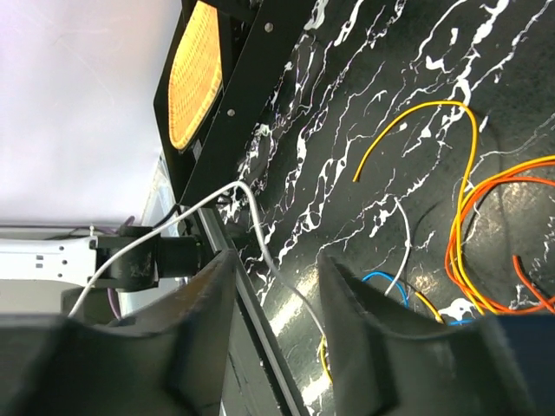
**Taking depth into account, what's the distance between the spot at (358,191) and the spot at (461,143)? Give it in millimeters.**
It comes to 92 mm.

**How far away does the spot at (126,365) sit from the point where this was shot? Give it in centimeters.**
About 4.6 cm from the camera.

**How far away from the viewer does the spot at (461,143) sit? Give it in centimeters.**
The camera is 22.6 cm from the spot at (461,143).

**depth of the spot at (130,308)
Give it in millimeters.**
The camera is 676 mm from the spot at (130,308).

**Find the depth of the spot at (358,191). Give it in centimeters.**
About 29.5 cm.

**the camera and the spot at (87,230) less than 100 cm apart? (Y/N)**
Y

